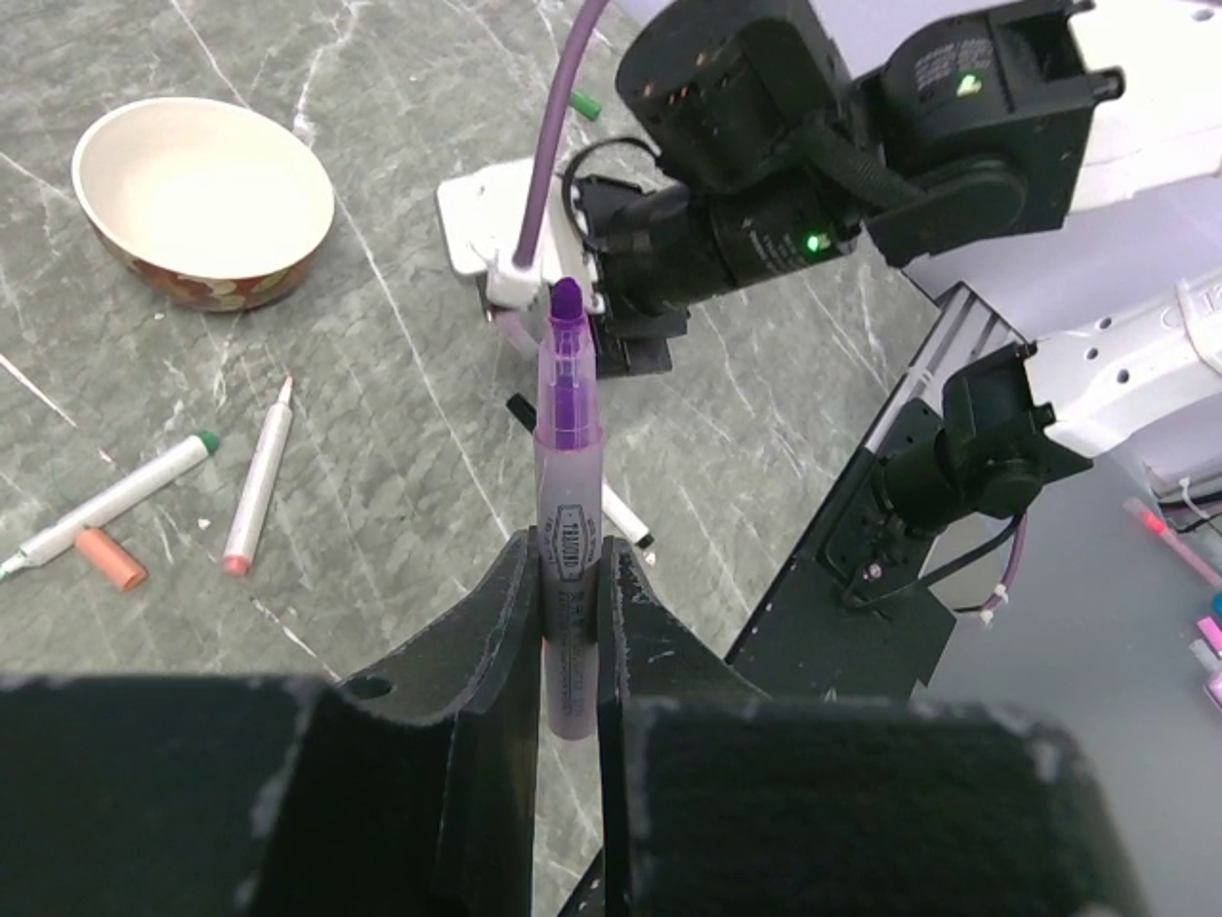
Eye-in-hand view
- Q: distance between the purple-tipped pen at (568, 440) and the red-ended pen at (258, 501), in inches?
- 12.1 in
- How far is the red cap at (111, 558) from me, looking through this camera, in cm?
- 33.3 cm
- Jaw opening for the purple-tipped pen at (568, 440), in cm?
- 1.0 cm
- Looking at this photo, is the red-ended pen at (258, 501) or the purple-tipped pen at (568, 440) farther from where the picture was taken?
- the red-ended pen
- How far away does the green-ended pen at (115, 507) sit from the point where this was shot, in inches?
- 13.6 in
